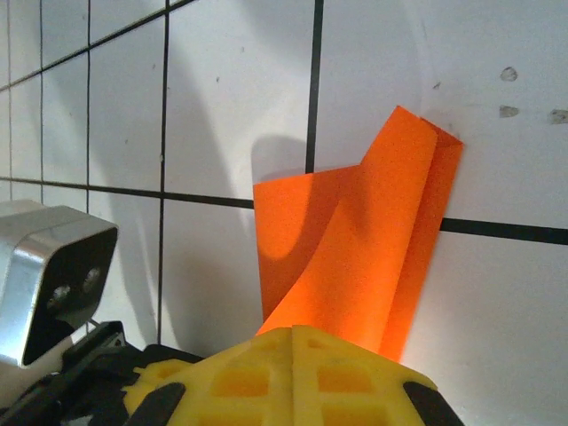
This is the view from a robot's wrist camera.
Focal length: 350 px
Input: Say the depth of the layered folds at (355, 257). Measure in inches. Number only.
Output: 4.5
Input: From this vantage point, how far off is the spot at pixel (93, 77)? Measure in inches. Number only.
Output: 9.7
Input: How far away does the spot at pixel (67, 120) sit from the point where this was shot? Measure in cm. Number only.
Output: 27.8
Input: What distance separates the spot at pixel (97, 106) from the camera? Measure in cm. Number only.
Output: 24.4
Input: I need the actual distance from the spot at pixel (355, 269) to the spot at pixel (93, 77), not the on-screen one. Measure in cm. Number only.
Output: 23.7
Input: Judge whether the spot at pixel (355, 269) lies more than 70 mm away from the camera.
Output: Yes
